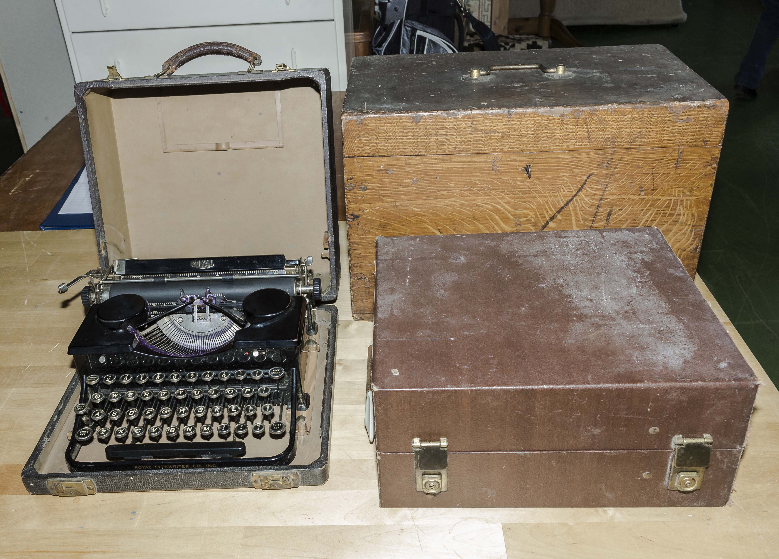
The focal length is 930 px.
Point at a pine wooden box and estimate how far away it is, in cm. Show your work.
Position in the image: (528, 148)
Endpoints: (344, 160), (721, 135)
Apparent span = sqrt((721 - 344)^2 + (160 - 135)^2) = 378 px
Physical span ≈ 42.2 cm
Depth = focal length * physical span / apparent span = 930 * 42.2 / 378 = 103.8 cm
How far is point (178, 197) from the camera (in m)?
1.16
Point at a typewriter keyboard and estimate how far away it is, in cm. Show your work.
Position in the image: (184, 418)
Endpoints: (75, 424), (293, 412)
Apparent span = sqrt((293 - 75)^2 + (424 - 412)^2) = 218 px
Physical span ≈ 22.3 cm
Depth = focal length * physical span / apparent span = 930 * 22.3 / 218 = 95.1 cm
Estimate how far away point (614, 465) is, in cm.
84.8
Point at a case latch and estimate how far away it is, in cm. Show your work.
Position in the image: (431, 466)
Endpoints: (429, 442), (433, 494)
Apparent span = sqrt((433 - 429)^2 + (494 - 442)^2) = 52 px
Physical span ≈ 4.8 cm
Depth = focal length * physical span / apparent span = 930 * 4.8 / 52 = 85.8 cm
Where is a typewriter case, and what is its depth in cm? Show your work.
Position in the image: (202, 211)
Endpoints: (177, 488), (230, 46)
Apparent span = sqrt((230 - 177)^2 + (488 - 46)^2) = 445 px
Physical span ≈ 53.7 cm
Depth = focal length * physical span / apparent span = 930 * 53.7 / 445 = 112.2 cm
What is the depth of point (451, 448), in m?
0.84
